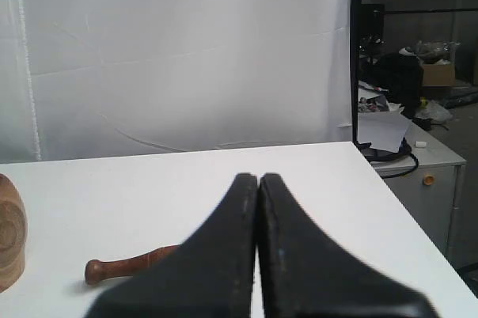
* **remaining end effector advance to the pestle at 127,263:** 0.23 meters
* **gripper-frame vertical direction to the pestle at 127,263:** Down
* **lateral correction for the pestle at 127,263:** Left
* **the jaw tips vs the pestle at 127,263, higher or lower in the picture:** Higher
